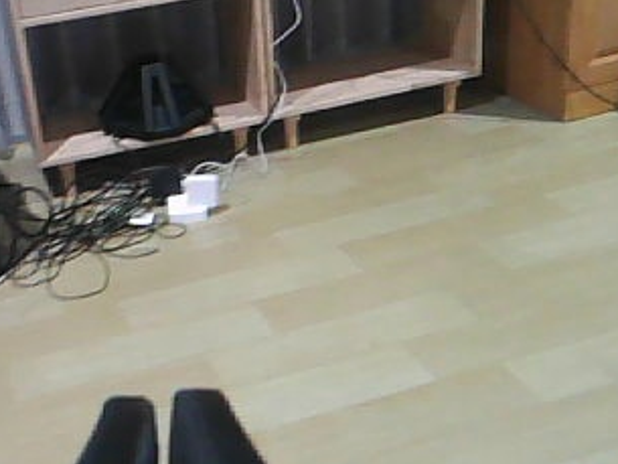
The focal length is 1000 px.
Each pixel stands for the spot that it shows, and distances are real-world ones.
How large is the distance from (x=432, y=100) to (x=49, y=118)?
1.04m

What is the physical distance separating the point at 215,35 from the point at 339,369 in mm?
1234

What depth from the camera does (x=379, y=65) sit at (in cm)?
272.9

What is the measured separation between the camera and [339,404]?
5.314ft

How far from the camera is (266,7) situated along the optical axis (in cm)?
233.6

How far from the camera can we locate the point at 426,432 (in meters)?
1.56

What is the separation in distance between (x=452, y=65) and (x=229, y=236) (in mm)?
879

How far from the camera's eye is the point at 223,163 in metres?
2.51

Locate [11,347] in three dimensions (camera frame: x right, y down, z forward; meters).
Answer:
(-0.544, 0.214, 1.793)

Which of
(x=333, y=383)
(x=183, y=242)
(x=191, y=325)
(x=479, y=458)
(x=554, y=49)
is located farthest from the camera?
(x=554, y=49)

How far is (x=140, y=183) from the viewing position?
7.471ft

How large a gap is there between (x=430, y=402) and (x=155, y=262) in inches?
27.70

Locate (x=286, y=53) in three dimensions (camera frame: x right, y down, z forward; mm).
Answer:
(-62, -500, 2818)

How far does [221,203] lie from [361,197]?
12.45 inches

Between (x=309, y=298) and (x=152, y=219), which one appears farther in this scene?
(x=152, y=219)

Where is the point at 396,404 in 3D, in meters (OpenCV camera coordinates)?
(0.133, 0.270, 1.616)

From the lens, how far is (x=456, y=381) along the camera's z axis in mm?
1669

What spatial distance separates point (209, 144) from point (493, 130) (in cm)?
70.5

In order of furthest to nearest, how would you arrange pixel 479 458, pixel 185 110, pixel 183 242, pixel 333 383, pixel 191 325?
pixel 185 110, pixel 183 242, pixel 191 325, pixel 333 383, pixel 479 458

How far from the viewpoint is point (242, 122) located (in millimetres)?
2453

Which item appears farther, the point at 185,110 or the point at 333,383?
the point at 185,110

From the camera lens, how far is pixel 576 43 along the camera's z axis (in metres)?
2.52
